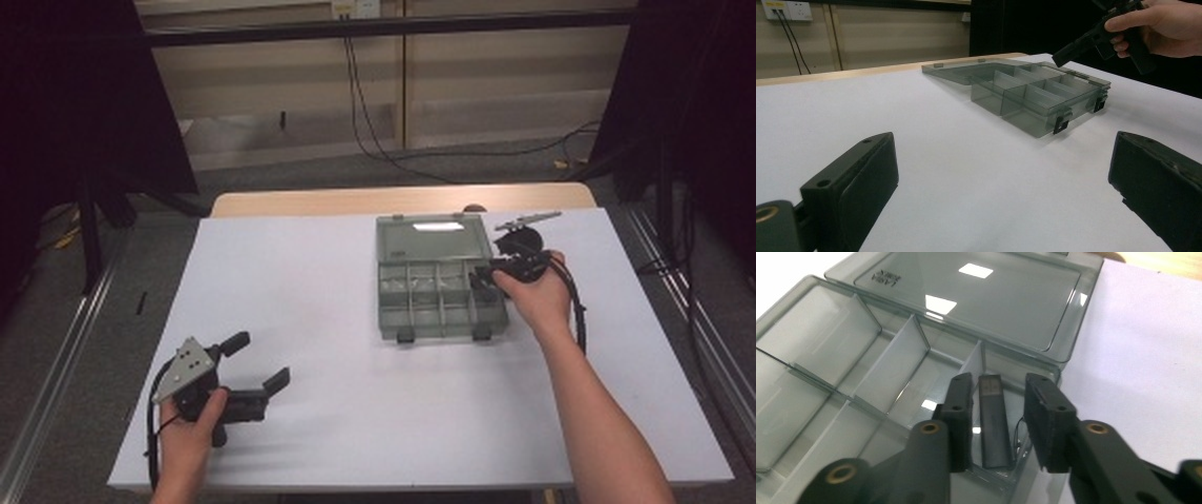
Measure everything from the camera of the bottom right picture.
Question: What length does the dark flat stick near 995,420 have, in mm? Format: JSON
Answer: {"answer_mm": 60}

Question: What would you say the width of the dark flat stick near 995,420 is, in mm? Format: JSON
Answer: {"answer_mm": 16}

